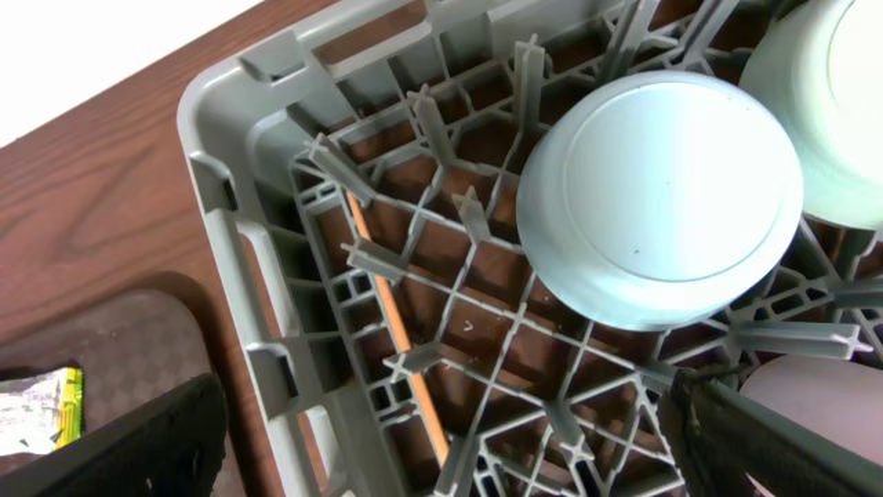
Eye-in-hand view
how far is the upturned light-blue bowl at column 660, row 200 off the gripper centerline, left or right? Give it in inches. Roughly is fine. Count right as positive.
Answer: 3
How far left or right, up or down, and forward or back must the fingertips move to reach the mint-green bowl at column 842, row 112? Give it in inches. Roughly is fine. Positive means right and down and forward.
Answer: [6, -2, 4]
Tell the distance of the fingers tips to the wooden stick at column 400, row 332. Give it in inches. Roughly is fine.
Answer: 6
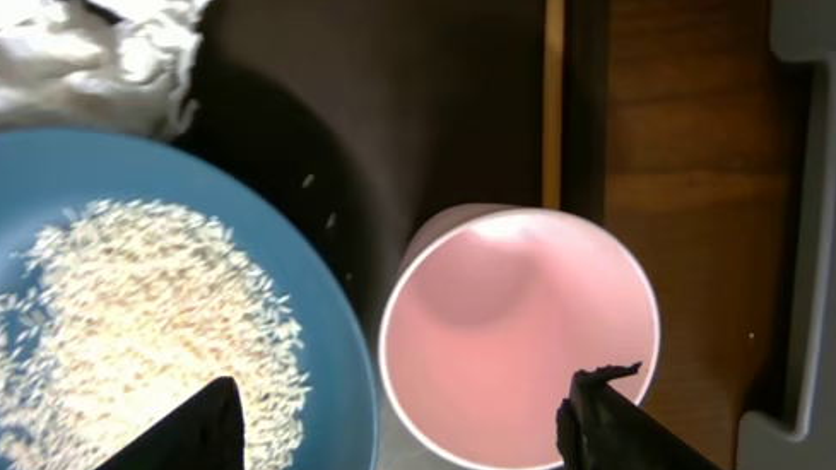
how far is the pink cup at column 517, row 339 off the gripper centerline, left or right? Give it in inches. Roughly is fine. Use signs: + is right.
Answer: 2
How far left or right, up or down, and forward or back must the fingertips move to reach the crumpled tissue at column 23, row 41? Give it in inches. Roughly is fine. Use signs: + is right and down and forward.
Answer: [-5, -2, 5]
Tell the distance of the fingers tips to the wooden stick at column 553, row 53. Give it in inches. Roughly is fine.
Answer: 7
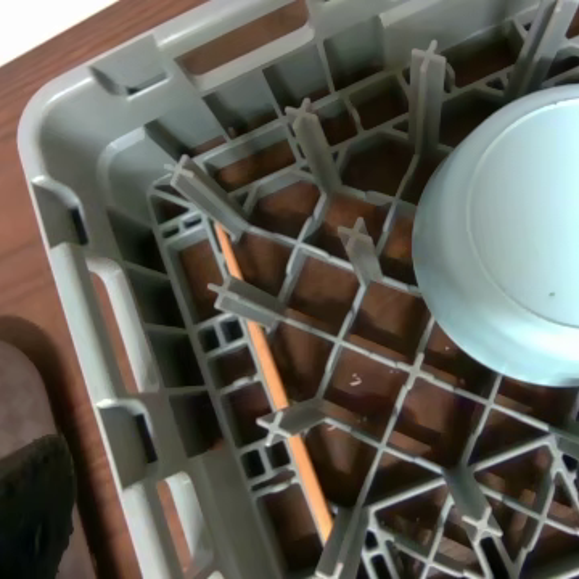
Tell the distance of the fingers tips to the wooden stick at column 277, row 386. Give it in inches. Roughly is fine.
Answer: 6
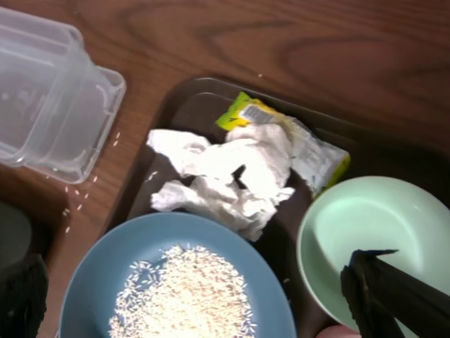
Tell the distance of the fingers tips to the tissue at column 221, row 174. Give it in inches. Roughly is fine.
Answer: 8
